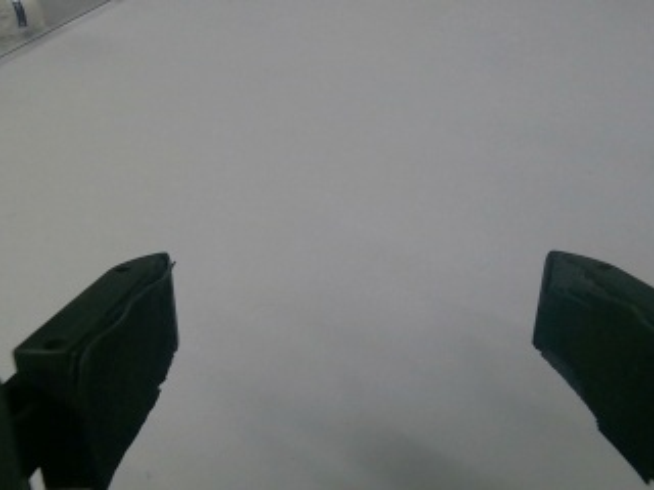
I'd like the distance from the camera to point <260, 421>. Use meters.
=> In this image, the depth of point <260, 421> is roughly 0.139 m.
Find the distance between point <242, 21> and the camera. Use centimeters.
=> Point <242, 21> has a depth from the camera of 35.5 cm.
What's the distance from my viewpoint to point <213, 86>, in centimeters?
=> The camera sees point <213, 86> at a depth of 28.7 cm.
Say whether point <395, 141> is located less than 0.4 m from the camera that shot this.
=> Yes.
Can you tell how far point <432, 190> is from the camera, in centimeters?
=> The estimated depth of point <432, 190> from the camera is 20.2 cm.
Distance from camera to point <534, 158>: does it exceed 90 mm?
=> Yes.
